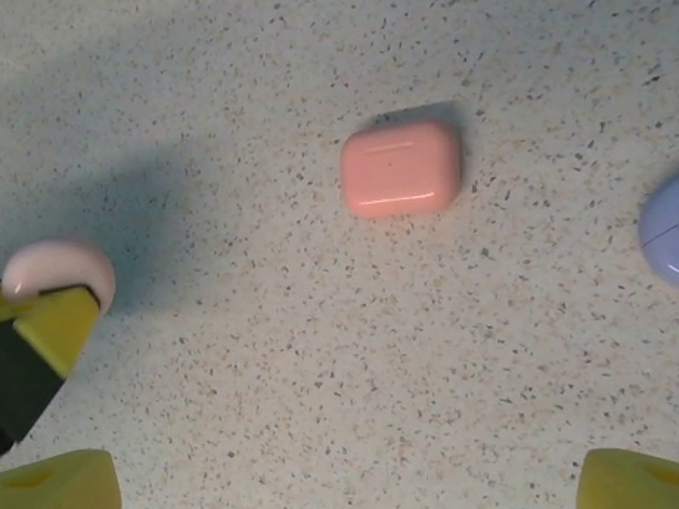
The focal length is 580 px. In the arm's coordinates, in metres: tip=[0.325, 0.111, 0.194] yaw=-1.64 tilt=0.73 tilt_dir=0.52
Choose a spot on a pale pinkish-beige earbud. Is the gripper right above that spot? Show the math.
Pale pinkish-beige earbud: pixel (52, 264)
Going straight down, the gripper lands at: (533, 388)
Error right in the picture ≈ -0.193 m
Error up in the picture ≈ 0.058 m
Picture right, in the arm's axes = (cos(yaw), sin(yaw)) = (cos(-1.64), sin(-1.64)) = (-0.069, -0.998)
Picture up, in the arm's axes = (-sin(yaw), cos(yaw)) = (0.998, -0.069)
Move = error right × picture right + error up × picture up = -0.193 × (-0.069, -0.998) + 0.058 × (0.998, -0.069) = (0.071, 0.189) m
Goal = tip + move = (0.325, 0.111) + (0.071, 0.189) = (0.396, 0.300) m
Length of the move = √(0.071² + 0.189²) = 0.202 m
Lined up (within 0.02 m)? 0.202 ≥ 0.02, so no
